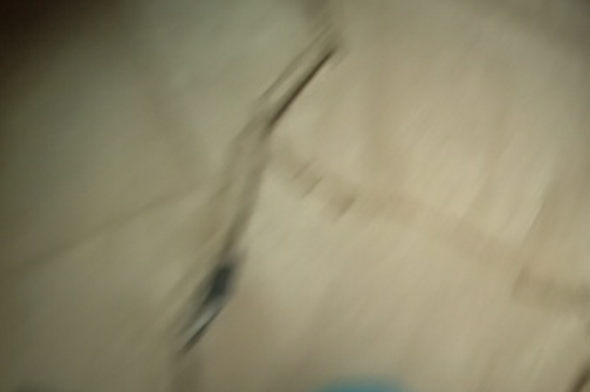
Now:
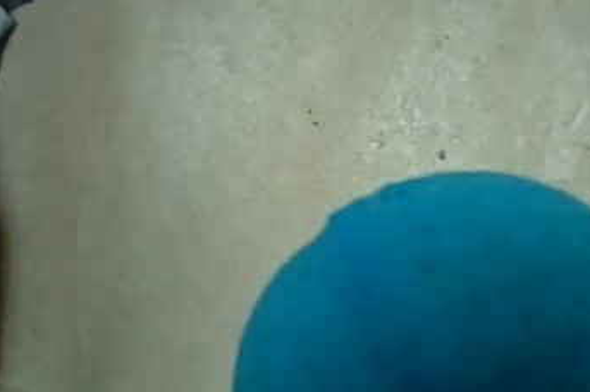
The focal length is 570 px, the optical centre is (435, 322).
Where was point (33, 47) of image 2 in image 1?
[225, 328]
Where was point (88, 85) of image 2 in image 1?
[251, 351]
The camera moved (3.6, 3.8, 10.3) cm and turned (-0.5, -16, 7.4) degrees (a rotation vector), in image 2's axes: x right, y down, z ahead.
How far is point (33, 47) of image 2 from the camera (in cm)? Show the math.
Match in image 1: (225, 328)
Lens distortion: too large to triangulate
Depth by eye ≈ 6.4 cm
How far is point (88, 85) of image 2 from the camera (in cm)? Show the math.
Match in image 1: (251, 351)
Lens distortion: too large to triangulate
Depth by eye ≈ 6.3 cm
